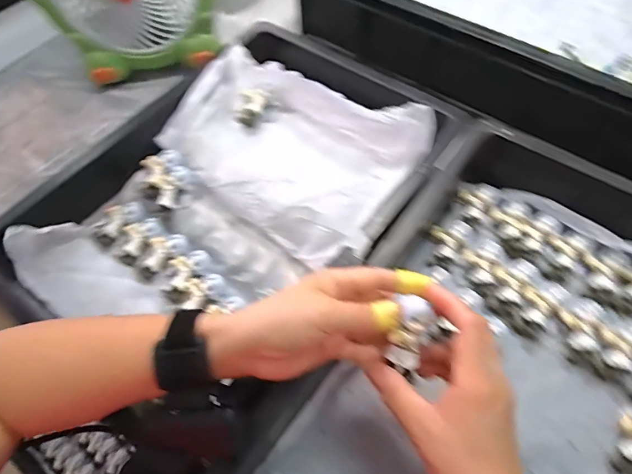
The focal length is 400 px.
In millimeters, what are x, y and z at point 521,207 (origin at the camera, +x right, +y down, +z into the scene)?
(232, -32, 462)

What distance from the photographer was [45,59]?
848mm

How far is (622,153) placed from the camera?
18.60 inches

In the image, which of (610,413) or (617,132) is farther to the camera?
(617,132)

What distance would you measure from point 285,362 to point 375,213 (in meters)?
0.178

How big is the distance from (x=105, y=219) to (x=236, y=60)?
0.255 meters

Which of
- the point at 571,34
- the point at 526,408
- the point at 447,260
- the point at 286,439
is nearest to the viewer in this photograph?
the point at 286,439

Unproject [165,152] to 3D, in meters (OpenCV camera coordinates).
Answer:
(-0.186, -0.103, 0.496)

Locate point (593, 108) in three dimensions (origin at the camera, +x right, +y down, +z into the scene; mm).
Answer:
(311, -143, 466)

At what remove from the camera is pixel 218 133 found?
1.661ft

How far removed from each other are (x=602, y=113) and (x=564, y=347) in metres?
0.267

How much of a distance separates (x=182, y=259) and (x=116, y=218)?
4.44 inches

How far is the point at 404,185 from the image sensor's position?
0.401 m

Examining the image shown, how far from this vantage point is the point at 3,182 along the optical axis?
623 mm

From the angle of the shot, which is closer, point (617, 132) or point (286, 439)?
point (286, 439)

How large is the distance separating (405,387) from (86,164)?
0.415 metres

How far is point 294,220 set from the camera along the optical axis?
0.414 metres

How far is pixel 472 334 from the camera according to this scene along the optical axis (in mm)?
256

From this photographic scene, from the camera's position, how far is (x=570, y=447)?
359mm

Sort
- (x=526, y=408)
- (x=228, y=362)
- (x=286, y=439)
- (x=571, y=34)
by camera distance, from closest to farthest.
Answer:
(x=228, y=362), (x=286, y=439), (x=526, y=408), (x=571, y=34)

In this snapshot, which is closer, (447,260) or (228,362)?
(228,362)

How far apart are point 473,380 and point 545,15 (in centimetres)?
57.5

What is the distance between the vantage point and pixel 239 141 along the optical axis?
49.5cm
